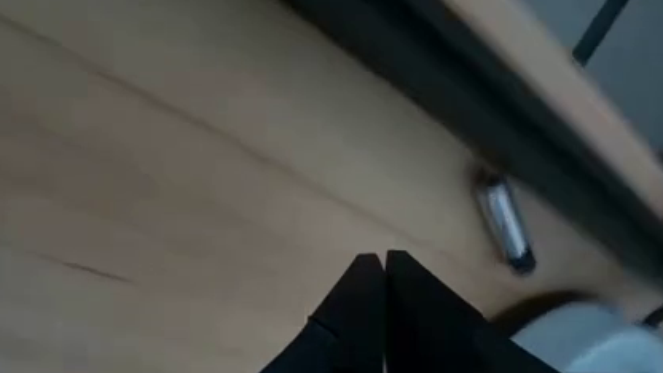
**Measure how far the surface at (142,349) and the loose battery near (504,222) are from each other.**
~120 mm.

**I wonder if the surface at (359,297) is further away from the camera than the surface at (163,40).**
Nope.

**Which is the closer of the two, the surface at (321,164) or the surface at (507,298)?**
The surface at (321,164).

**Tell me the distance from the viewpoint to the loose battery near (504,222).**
~177 mm.

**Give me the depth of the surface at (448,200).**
~168 mm.

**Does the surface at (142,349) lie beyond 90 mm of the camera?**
Yep.

